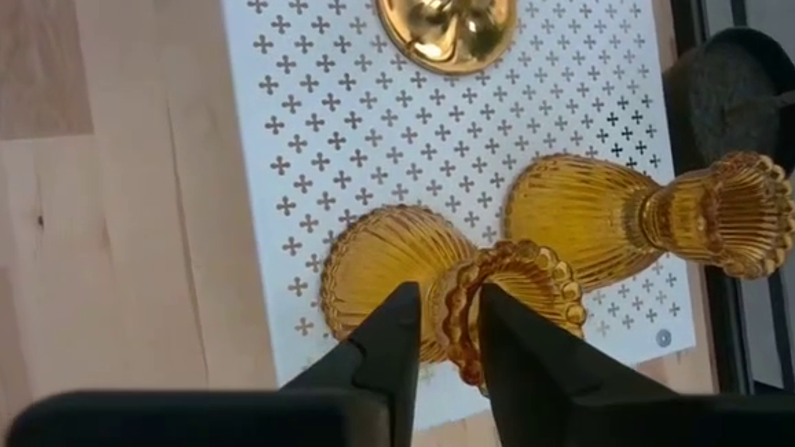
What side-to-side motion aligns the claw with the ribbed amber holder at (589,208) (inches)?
right: 2.5 inches
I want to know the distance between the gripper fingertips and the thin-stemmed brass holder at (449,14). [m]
0.135 meters
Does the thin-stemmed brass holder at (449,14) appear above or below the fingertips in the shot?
above
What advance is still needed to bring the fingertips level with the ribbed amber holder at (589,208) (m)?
0.080 meters
